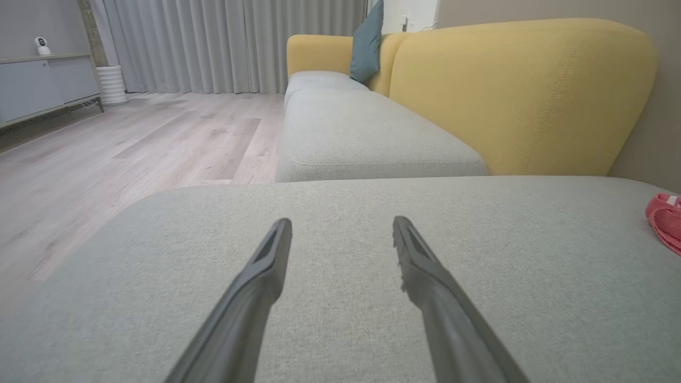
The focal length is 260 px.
### Straight-line distance, the teal pillow near x=367, y=44 to point x=558, y=153 (m)? Leave out the unit.
1.46

### Along the viewing direction, how far away is the teal pillow near x=367, y=44 (m)? Leave out the unit.
1.70

### Please report the distance between the lens and point x=71, y=87. Report lengths in m. Leave out the unit.
1.97

### How far from the camera would you say point x=178, y=132 is (m)? Leave out the unit.
1.86

### What's the 3D distance point x=247, y=359 to point x=178, y=132 (m)? Leave out the unit.
2.21

### What's the camera depth reading for point x=194, y=76 (m)? Leave out the unit.
3.27

